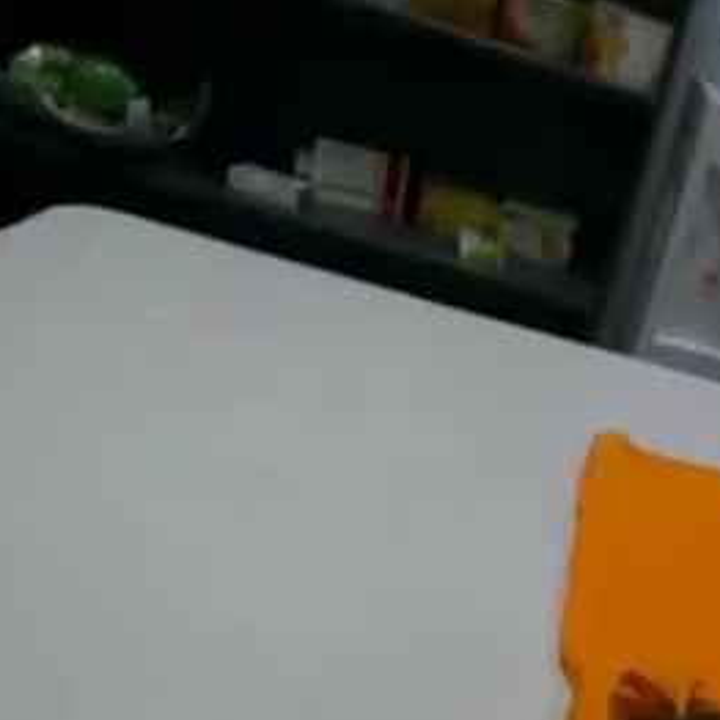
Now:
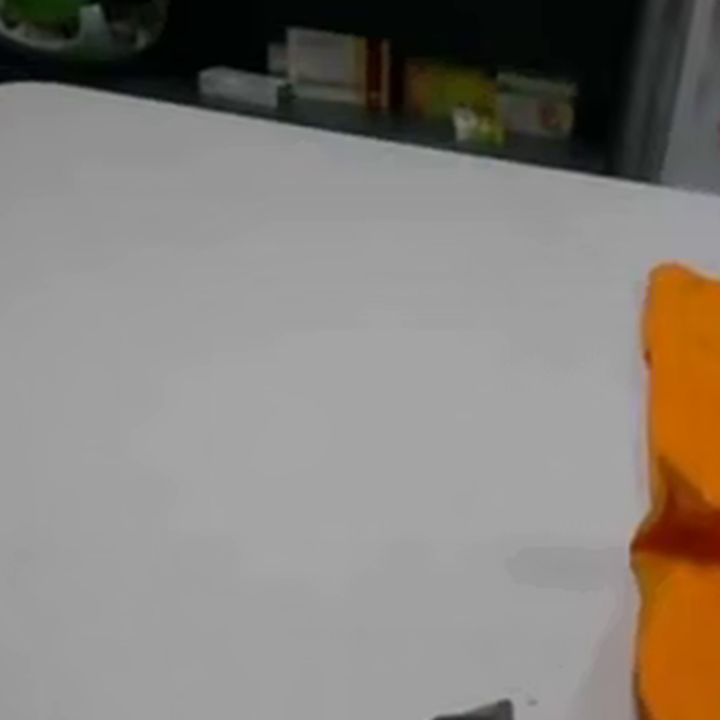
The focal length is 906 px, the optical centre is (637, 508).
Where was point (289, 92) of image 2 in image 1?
[310, 194]
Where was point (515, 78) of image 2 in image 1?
[521, 206]
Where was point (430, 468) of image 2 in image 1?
[377, 598]
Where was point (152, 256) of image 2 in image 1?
[170, 381]
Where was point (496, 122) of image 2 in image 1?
[498, 244]
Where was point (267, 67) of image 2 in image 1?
[293, 168]
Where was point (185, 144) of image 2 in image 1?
[212, 277]
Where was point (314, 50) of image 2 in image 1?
[338, 160]
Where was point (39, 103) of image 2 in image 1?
[91, 225]
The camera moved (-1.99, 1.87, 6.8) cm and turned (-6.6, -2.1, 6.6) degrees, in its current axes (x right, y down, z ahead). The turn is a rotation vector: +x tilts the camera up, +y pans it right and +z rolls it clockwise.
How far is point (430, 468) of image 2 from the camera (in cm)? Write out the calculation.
In image 1: (377, 598)
Lens distortion: small
Corrected for the turn = (377, 598) rotated by (6.6, 2.1, -6.6) degrees = (420, 520)
Disparity in y = 520 - 468 = 52 px
Pixels from centre = 520 - 508 = 12 px
Depth = (focal length * move down - pixels from centre * move ahead) / disparity = (906 * 1.87 - 12 * 6.8) / 52 = (1694.22 - 81.6) / 52 = 1612.62 / 52 = 31.0 cm
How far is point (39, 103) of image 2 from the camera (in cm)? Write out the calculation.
In image 1: (91, 225)
Lens distortion: too large to triangulate
Depth by eye ≈ 49.3 cm
